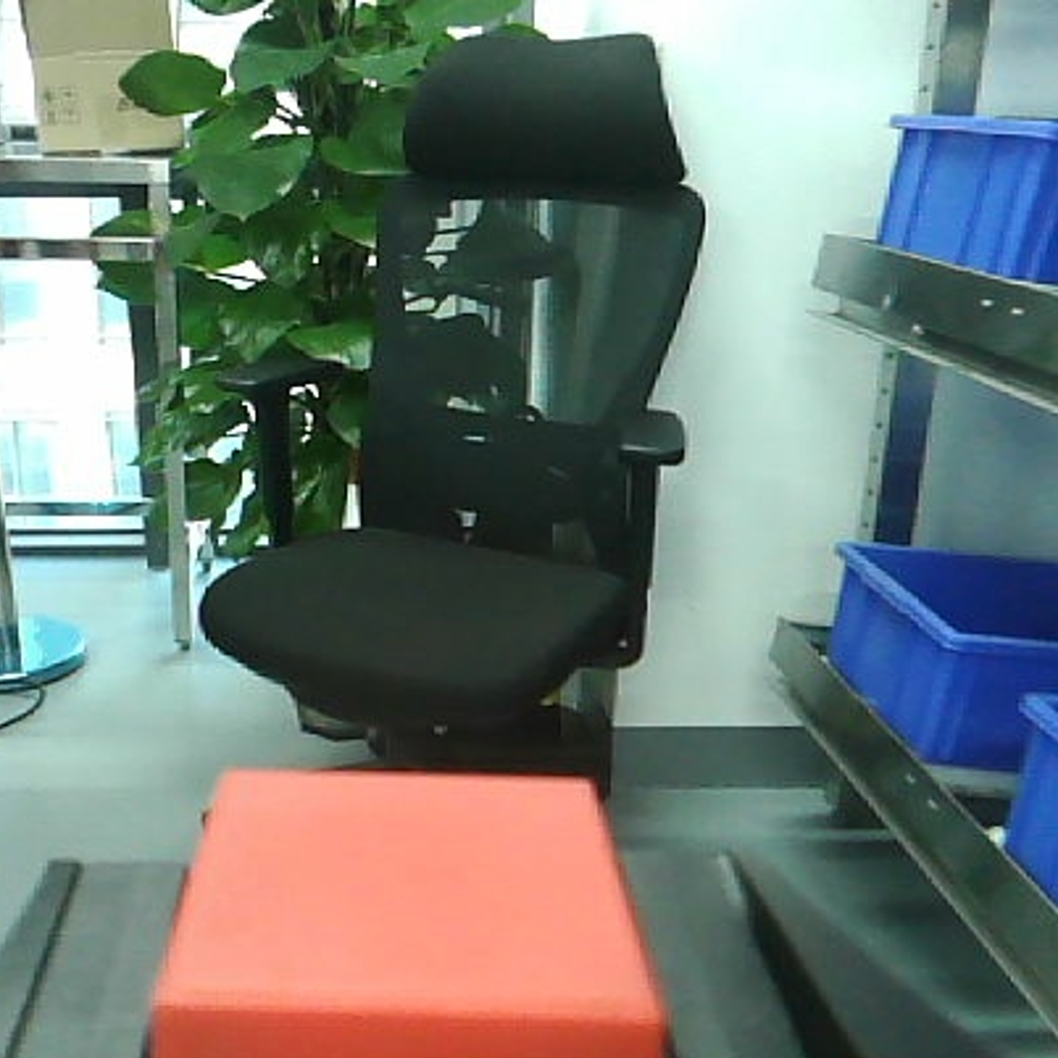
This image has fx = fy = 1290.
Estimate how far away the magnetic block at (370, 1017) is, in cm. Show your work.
Physical size ≈ 3.1 cm
Edges: (153, 1017), (664, 1017)
Apparent size = 664 − 153 = 511 px
Distance from the camera = focal length × physical size ÷ apparent size = 1290 × 3.1 ÷ 511 = 7.8 cm
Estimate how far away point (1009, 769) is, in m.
1.461
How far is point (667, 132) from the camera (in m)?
1.719
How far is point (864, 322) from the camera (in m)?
1.610
